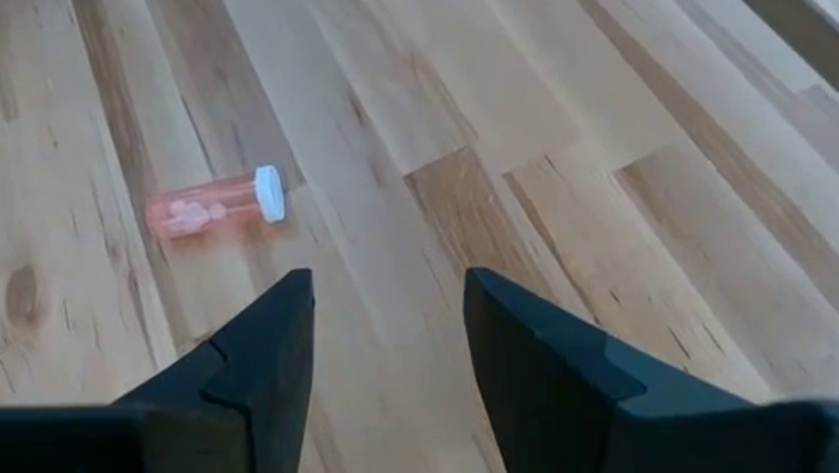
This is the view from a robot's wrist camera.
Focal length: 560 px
- which way to nudge the arm for the pink bottle seen at (217, 207), left or right
(A) left (B) right
- A
- Along the gripper's pointing direction, how far is the fingertip plane from the pink bottle seen at (217, 207)?
(A) 16.3 centimetres (B) 23.7 centimetres (C) 34.4 centimetres (D) 50.1 centimetres
- A
